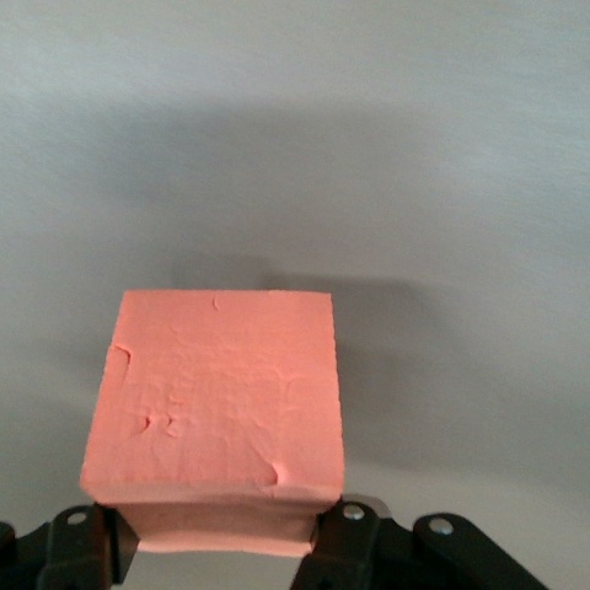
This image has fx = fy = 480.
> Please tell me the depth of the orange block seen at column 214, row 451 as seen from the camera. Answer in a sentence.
Relative to the camera, the orange block seen at column 214, row 451 sits at a depth of 11.0 cm.
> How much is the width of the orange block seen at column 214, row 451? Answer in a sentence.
The orange block seen at column 214, row 451 is approximately 6.0 cm in width.
